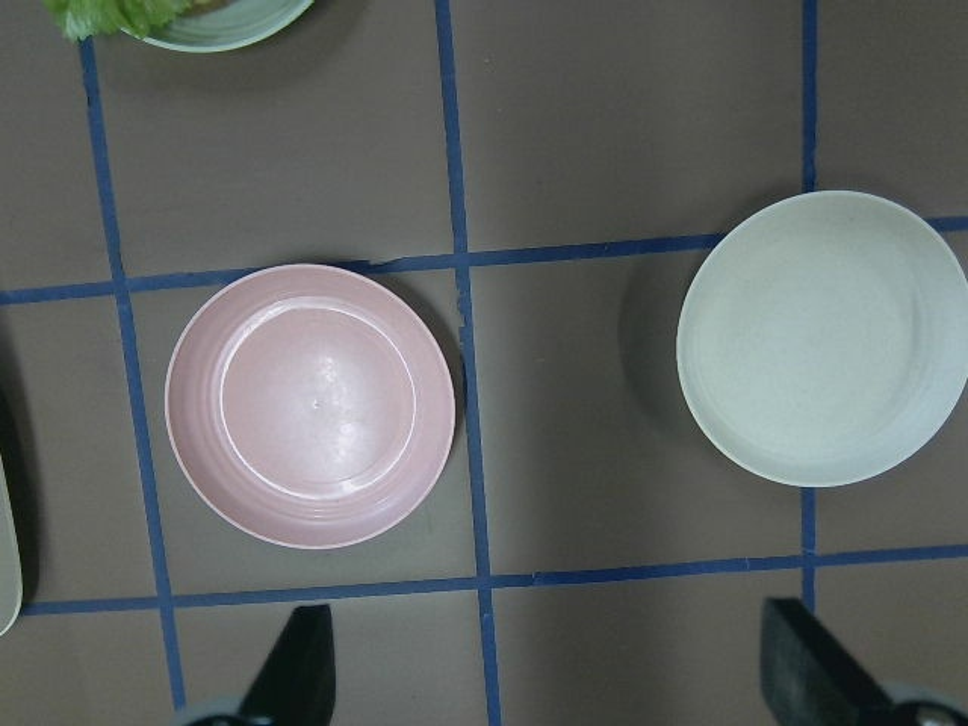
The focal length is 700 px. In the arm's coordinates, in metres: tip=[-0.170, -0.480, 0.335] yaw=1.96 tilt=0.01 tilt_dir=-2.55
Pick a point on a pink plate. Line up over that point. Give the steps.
Pink plate: pixel (310, 406)
Spot straight below the gripper: (510, 395)
Error right in the image ≈ -0.145 m
Error up in the image ≈ -0.004 m
Image right, in the arm's axes = (cos(yaw), sin(yaw)) = (cos(1.96), sin(1.96)) = (-0.379, 0.925)
Image up, in the arm's axes = (-sin(yaw), cos(yaw)) = (-0.925, -0.379)
Move = error right * image right + error up * image up = -0.145 * (-0.379, 0.925) + (-0.004) * (-0.925, -0.379) = (0.059, -0.133) m
Goal = tip + move = (-0.170, -0.480) + (0.059, -0.133) = (-0.111, -0.613) m
Distance to move = sqrt(0.059^2 + (-0.133)^2) = 0.145 m
Lined up before moving (within 0.02 m)? 0.145 >= 0.02, so no
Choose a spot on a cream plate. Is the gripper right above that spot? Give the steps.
Cream plate: pixel (820, 338)
Spot straight below the gripper: (510, 395)
Error right in the image ≈ 0.217 m
Error up in the image ≈ 0.037 m
Image right, in the arm's axes = (cos(yaw), sin(yaw)) = (cos(1.96), sin(1.96)) = (-0.379, 0.925)
Image up, in the arm's axes = (-sin(yaw), cos(yaw)) = (-0.925, -0.379)
Move = error right * image right + error up * image up = 0.217 * (-0.379, 0.925) + 0.037 * (-0.925, -0.379) = (-0.116, 0.187) m
Goal = tip + move = (-0.170, -0.480) + (-0.116, 0.187) = (-0.286, -0.293) m
Distance to move = sqrt((-0.116)^2 + 0.187^2) = 0.220 m
Lined up (within 0.02 m)? 0.220 >= 0.02, so no
